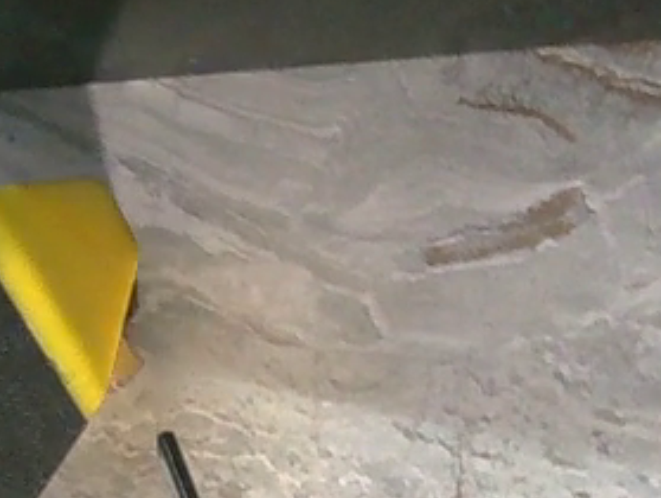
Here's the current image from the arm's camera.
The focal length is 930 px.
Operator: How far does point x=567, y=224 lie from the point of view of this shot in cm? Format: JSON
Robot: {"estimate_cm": 12.5}
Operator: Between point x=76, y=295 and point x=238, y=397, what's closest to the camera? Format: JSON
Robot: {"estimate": "point x=76, y=295"}
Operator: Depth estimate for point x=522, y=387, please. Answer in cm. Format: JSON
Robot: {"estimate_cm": 12.5}
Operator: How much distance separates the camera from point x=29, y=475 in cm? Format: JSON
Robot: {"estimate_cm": 11.8}
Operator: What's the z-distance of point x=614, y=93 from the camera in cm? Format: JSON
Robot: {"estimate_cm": 12.3}
